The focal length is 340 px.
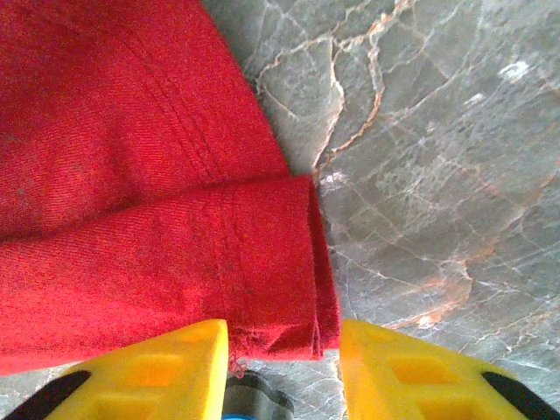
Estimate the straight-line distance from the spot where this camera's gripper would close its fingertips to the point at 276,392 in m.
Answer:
0.080

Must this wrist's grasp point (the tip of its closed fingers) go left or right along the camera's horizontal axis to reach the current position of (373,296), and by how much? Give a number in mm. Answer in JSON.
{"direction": "right", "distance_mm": 30}

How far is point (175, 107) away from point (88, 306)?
65mm

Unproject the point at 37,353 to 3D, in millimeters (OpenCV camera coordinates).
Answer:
(-81, 48, 112)

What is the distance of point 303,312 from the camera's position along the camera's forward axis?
101 millimetres

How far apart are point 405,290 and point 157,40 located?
0.328 feet

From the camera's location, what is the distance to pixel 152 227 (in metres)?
0.093

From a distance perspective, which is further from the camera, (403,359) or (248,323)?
(248,323)

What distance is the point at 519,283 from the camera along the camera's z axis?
0.103m

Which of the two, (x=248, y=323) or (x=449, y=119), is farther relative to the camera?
(x=248, y=323)

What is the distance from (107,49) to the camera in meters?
0.078

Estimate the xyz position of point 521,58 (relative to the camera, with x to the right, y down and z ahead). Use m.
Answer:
(0.049, -0.031, 0.070)

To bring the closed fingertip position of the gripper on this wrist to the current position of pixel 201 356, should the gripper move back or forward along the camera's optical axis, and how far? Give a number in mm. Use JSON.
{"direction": "back", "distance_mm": 24}

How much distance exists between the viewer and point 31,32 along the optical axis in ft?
0.257

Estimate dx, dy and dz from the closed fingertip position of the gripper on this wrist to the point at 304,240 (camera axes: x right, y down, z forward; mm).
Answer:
(5, -26, -1)

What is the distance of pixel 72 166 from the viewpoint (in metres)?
0.092

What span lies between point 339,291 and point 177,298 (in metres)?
0.052

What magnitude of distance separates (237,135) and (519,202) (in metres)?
0.074

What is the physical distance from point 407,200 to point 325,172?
0.077 feet

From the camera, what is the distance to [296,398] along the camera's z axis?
0.524ft

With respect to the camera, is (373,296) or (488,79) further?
(373,296)

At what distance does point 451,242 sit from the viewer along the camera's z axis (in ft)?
0.322

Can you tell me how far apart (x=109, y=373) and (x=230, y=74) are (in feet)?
0.217

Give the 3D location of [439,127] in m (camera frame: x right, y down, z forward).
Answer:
(0.037, -0.019, 0.080)

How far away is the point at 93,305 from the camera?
0.330 ft
